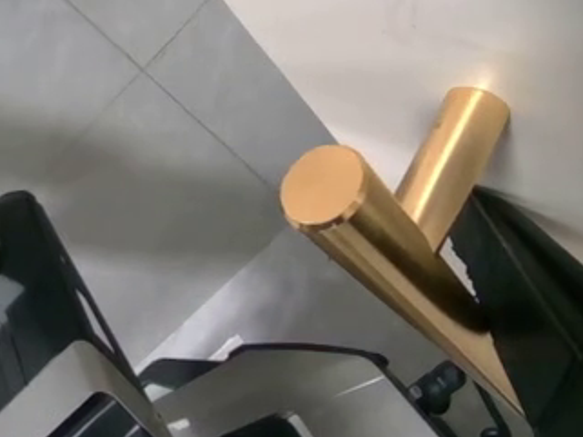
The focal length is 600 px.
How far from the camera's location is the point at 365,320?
905 mm

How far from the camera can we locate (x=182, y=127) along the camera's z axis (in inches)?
29.58

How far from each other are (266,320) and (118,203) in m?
0.342

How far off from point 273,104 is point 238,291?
1.277 ft

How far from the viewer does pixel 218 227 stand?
0.925 m

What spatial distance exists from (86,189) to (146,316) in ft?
1.101

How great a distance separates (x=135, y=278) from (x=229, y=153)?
0.893ft

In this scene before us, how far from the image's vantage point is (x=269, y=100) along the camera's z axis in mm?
786

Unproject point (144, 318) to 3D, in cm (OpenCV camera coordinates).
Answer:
(-25.9, 17.6, 101.6)

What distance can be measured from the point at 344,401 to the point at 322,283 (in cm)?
40.5

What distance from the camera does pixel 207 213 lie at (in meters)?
0.888

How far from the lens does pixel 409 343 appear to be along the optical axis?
84.9cm

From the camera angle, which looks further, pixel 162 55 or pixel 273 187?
pixel 273 187

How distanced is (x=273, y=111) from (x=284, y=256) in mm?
303

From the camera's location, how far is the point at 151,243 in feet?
2.905

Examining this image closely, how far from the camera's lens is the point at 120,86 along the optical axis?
26.40 inches

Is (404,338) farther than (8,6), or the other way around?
(404,338)

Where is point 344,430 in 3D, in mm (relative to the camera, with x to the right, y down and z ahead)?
(46, 195, 557)

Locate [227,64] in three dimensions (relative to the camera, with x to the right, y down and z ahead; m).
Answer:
(-0.078, -0.186, 0.715)

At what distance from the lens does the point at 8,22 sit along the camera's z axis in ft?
1.850
